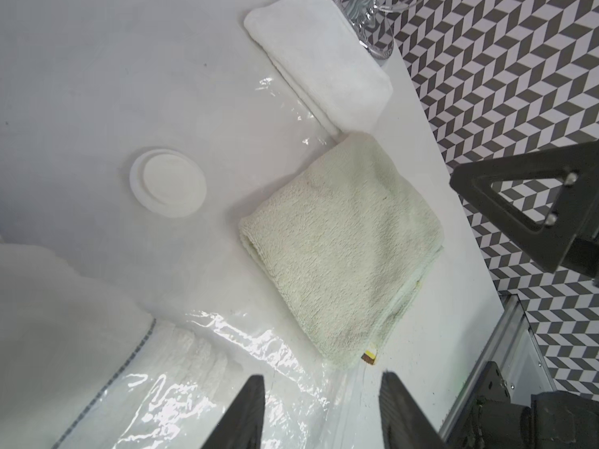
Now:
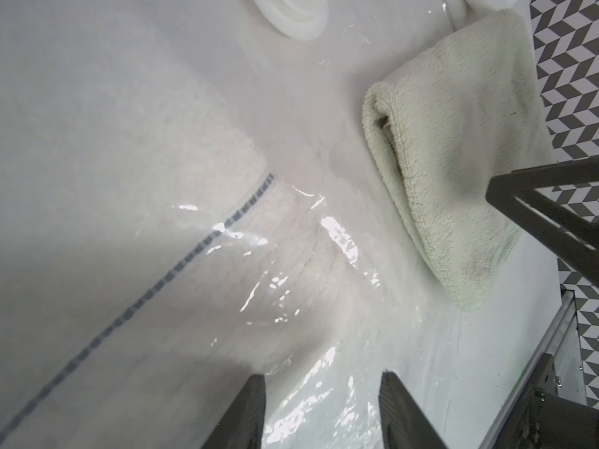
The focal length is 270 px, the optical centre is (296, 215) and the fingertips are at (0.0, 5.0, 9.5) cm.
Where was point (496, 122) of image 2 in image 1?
[371, 208]
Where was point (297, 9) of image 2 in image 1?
[173, 203]
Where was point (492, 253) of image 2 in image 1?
[375, 317]
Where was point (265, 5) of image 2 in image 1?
[151, 204]
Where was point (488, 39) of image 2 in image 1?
[346, 155]
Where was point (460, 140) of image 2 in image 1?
[329, 234]
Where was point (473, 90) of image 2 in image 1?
[340, 193]
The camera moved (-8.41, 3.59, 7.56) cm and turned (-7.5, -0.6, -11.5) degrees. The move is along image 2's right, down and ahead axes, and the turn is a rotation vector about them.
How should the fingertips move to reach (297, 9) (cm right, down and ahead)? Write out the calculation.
Same point in image 1: (173, 203)
Lens distortion: small, but non-square pixels can throw off triangulation
Depth: about 13.7 cm
Right of the camera: about 0.0 cm
Down from the camera: about -9.8 cm
From the fingertips = (right, down, depth) - fingertips = (0.0, -9.8, 13.7) - (0.0, 5.0, 9.5) = (0.0, -14.8, 4.2) cm
Would closing now pinch that exact spot? no
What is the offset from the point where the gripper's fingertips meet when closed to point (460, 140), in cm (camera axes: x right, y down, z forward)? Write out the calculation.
Same point in image 1: (329, 234)
Lens distortion: small
With the camera's turn undone = (329, 234) rotated by (7.5, 0.6, 11.5) degrees = (331, 205)
Disparity in x = 331 - 460 = -129 px
Pixels from centre = 331 - 296 = 35 px
Depth = (focal length * move right - pixels from centre * move ahead) / disparity = (270 * (-8.41) - 35 * 7.56) / (-129) = (-2270.7 - 264.6) / (-129) = -2535.3 / (-129) = 19.7 cm
Right of the camera: about 11.9 cm
Down from the camera: about -5.2 cm
From the fingertips = (right, down, depth) - fingertips = (11.9, -5.2, 19.7) - (0.0, 5.0, 9.5) = (11.9, -10.2, 10.2) cm
Would closing now pinch that exact spot? no
